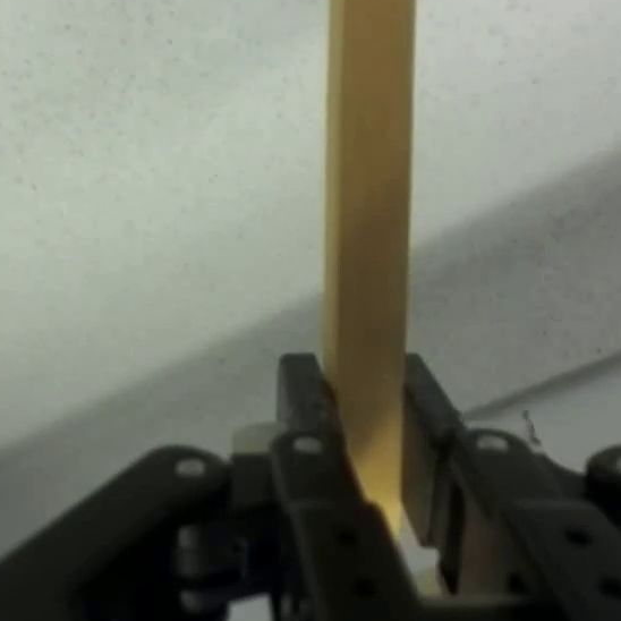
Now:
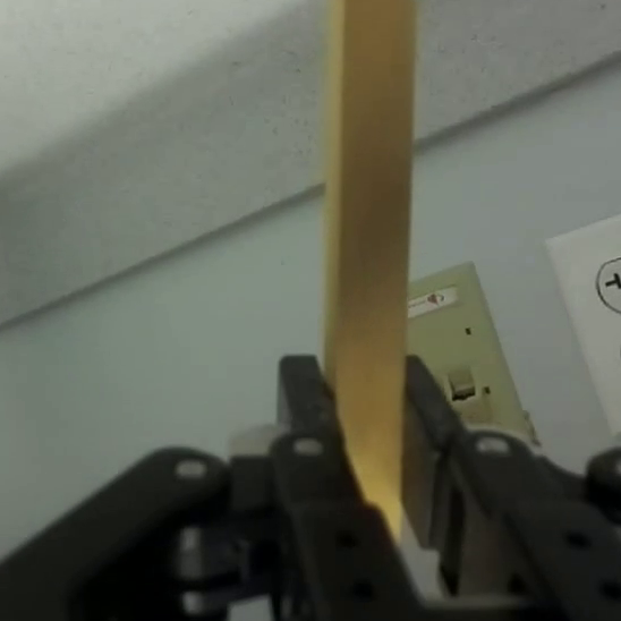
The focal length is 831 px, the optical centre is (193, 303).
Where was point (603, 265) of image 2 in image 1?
hidden
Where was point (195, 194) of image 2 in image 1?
hidden
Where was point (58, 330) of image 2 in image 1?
hidden
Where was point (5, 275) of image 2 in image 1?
out of view
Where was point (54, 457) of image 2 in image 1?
out of view
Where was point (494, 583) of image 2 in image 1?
on the gripper
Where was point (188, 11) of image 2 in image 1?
[179, 322]
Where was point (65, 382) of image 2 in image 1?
out of view
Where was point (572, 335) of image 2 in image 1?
out of view
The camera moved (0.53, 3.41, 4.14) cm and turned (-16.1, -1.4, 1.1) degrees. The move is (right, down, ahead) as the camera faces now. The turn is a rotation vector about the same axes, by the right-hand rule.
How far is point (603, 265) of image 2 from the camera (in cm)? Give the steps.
Same point in image 1: hidden, so can't triangulate
Depth ≈ 45.5 cm
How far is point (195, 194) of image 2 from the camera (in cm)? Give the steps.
Same point in image 1: hidden, so can't triangulate
Depth ≈ 59.9 cm
